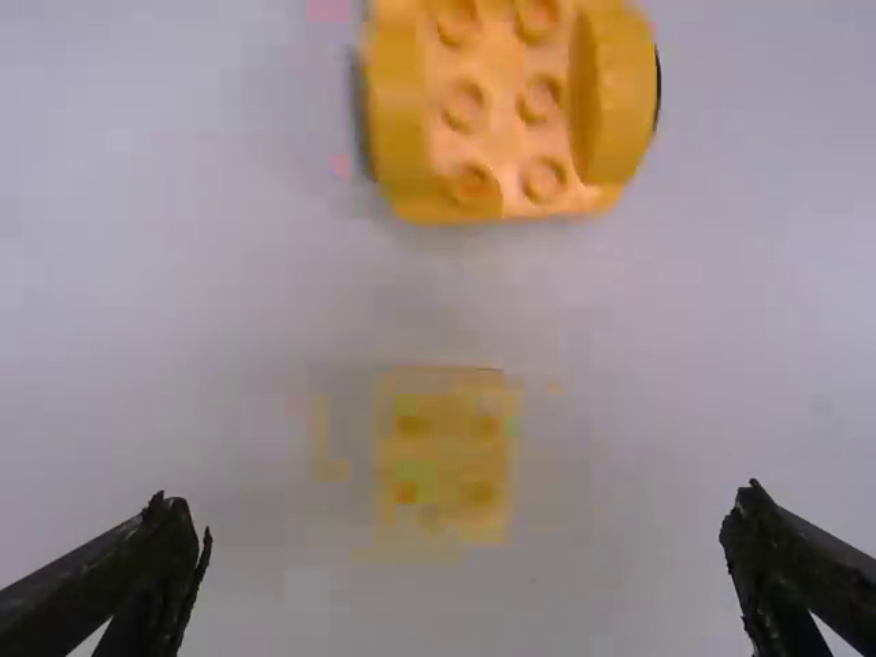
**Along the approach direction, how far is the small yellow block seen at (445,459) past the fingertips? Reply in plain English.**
For the fingertips to be even with the small yellow block seen at (445,459), the arm must advance 0.028 metres.

